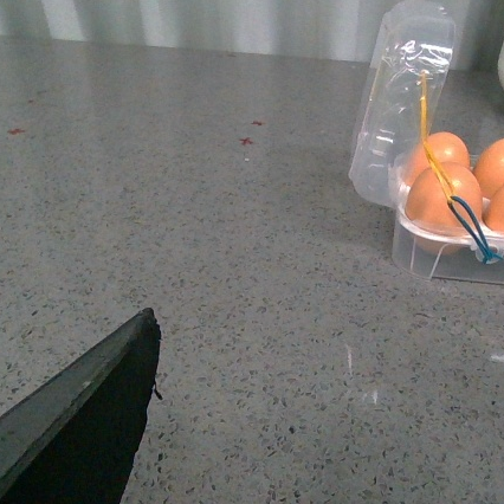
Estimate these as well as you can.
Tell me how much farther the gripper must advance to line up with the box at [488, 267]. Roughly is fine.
0.14 m
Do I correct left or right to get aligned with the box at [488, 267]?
Right
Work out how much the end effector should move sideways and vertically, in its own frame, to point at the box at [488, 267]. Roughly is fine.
0.09 m right, then 0.08 m down
